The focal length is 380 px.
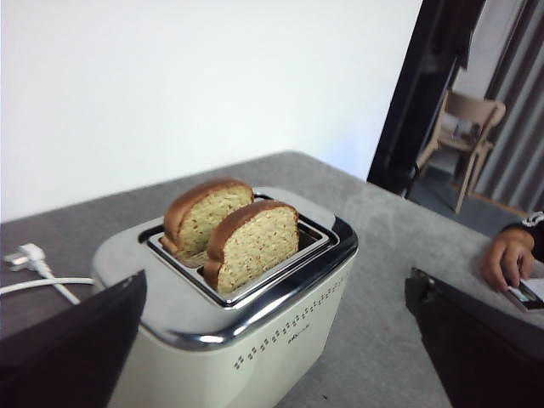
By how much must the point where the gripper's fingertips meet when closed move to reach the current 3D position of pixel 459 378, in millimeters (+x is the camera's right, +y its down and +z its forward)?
(48, 20, -29)

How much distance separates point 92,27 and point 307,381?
0.59m

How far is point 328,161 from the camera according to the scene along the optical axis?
4.603ft

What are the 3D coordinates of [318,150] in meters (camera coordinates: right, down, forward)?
(0.136, -0.182, 1.311)

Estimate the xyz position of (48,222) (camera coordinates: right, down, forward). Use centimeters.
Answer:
(-38.2, 3.0, 64.6)

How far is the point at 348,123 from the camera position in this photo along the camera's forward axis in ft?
4.54

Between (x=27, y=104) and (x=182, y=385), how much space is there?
50.1cm

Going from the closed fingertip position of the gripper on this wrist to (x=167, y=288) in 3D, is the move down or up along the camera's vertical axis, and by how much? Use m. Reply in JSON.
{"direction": "down", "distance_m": 0.037}

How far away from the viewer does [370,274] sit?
66.7 cm

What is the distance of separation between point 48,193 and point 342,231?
0.52 m

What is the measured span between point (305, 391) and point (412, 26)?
138.3 centimetres

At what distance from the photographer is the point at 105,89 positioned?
2.135ft

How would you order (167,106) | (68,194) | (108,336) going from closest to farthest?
(108,336), (68,194), (167,106)

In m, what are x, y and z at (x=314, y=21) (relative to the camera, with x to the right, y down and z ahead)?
(0.090, -0.462, 0.980)

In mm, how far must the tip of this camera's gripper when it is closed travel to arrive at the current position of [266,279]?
191

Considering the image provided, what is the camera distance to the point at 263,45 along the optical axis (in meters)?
0.88

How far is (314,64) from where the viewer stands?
1.06m

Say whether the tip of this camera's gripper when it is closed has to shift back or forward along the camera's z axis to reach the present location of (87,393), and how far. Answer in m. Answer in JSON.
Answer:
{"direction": "back", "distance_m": 0.037}

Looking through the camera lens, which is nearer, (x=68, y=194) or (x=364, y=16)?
(x=68, y=194)

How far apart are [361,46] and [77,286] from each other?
105.3 centimetres

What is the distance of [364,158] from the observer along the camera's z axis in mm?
1634

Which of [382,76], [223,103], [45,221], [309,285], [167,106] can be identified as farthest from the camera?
[382,76]

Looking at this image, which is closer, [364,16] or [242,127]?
[242,127]

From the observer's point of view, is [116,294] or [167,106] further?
[167,106]

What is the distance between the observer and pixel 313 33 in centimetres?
99.9

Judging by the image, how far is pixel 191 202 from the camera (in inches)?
13.27

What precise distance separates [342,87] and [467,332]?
3.997 ft
